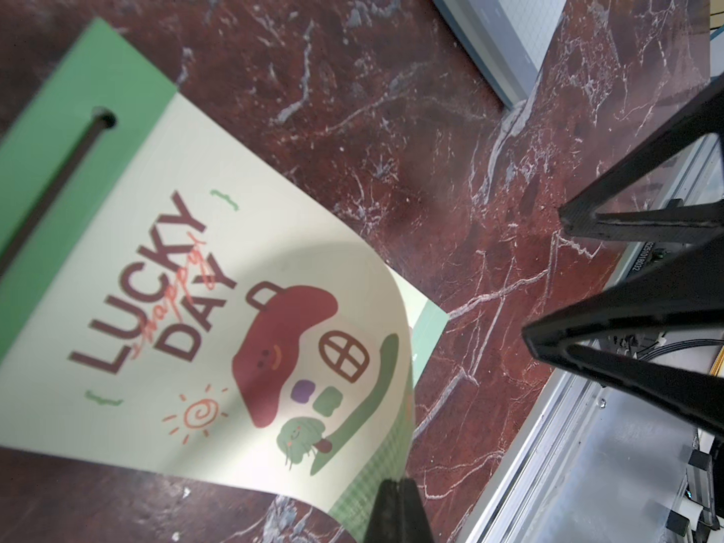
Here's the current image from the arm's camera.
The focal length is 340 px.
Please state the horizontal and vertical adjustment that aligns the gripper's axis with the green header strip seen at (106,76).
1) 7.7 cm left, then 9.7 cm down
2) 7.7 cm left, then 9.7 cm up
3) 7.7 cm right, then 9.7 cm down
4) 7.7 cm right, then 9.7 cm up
2
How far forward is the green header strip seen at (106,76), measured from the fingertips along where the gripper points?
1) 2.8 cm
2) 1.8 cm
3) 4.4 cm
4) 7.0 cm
3
